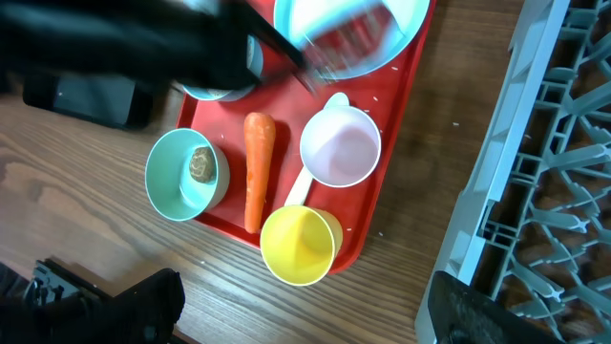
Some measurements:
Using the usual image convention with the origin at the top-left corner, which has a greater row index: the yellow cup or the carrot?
the yellow cup
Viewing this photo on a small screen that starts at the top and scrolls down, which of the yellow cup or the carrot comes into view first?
the carrot
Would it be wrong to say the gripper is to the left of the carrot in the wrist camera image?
yes
